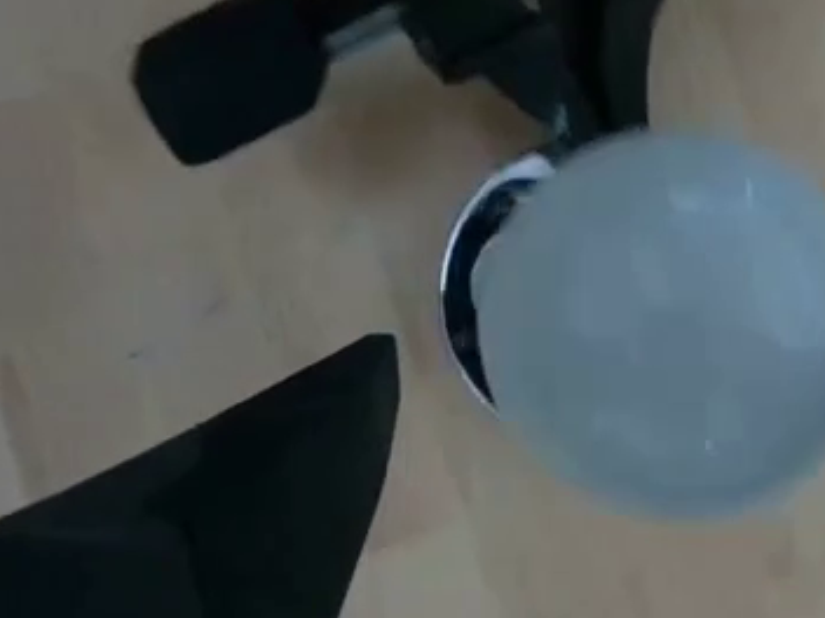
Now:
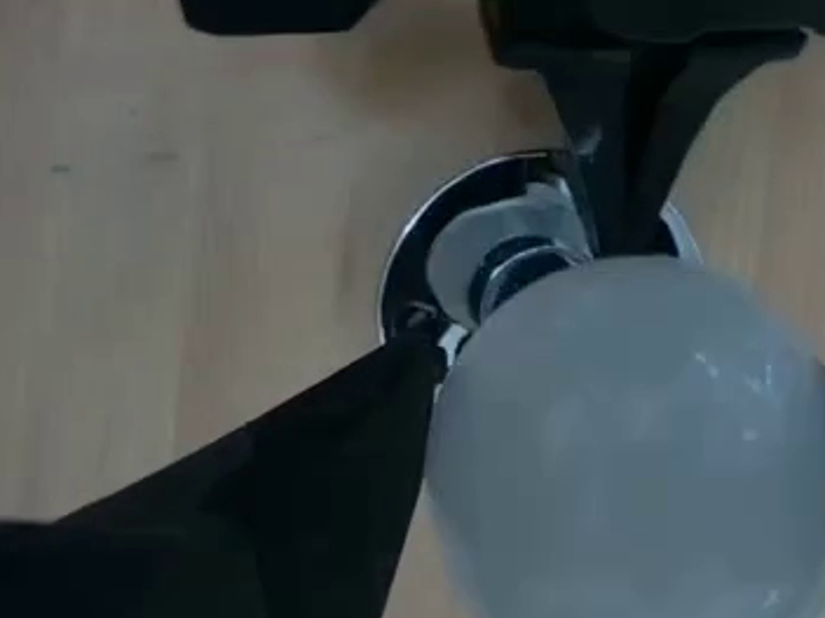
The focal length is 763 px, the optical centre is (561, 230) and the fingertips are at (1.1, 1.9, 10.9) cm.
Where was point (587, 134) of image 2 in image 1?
[555, 113]
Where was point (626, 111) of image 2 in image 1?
[575, 73]
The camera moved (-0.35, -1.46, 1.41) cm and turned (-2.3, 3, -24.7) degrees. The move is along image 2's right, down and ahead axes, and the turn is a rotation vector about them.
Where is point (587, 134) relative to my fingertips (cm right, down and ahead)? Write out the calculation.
In image 1: (555, 113)
Lens distortion: small
Corrected for the turn = (555, 113) rotated by (2.3, -3, 24.7) degrees = (572, 82)
Disparity in y = 82 - 134 = -52 px
Pixels from centre = 82 - 230 = -148 px
Depth = (focal length * move down - pixels from centre * move ahead) / disparity = (763 * (-1.46) - (-148) * 1.41) / (-52) = (-1113.98 - (-208.68)) / (-52) = -905.3 / (-52) = 17.4 cm
Right of the camera = (x - centre x) * depth / focal length = (587 - 561) * 17.4 / 763 = 0.6 cm
Down from the camera = (y - centre y) * depth / focal length = (134 - 230) * 17.4 / 763 = -2.2 cm
Offset = (right, down, depth) - fingertips = (0.6, -2.2, 17.4) - (1.1, 1.9, 10.9) = (-0.5, -4.1, 6.5) cm
Between the fingers? no
